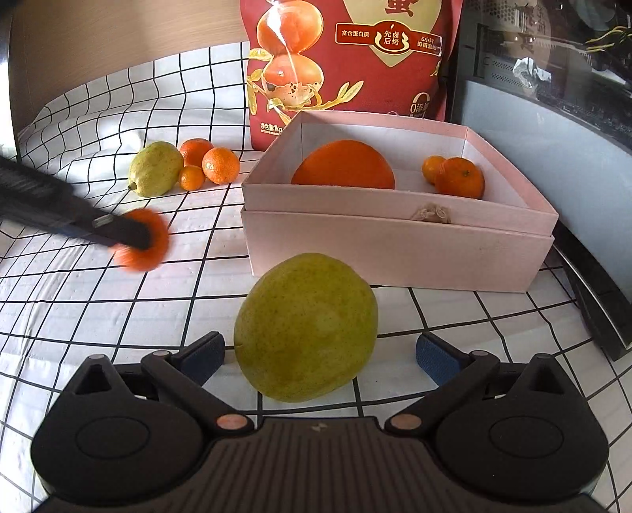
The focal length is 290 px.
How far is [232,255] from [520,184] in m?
0.230

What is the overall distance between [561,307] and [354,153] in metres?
0.196

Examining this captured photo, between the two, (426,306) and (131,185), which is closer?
(426,306)

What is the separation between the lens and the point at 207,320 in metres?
0.169

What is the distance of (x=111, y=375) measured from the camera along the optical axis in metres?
0.064

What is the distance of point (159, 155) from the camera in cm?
26.4

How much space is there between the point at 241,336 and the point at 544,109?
0.949 feet

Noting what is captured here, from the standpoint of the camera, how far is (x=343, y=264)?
0.380 ft

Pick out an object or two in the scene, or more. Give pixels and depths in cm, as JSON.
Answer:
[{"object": "pear", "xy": [306, 328], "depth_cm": 10.0}]

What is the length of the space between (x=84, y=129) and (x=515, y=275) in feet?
1.867

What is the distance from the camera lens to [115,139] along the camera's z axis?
32.6cm

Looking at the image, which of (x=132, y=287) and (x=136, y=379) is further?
(x=132, y=287)

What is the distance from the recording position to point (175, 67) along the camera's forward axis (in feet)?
1.085

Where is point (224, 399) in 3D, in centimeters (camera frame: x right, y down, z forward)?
(-4.7, 6.7, 13.1)

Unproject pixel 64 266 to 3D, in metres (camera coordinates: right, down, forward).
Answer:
(-0.245, 0.001, 0.206)

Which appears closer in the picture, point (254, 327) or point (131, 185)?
point (254, 327)

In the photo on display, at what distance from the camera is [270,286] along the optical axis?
10.7 centimetres

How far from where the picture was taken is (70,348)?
143 mm
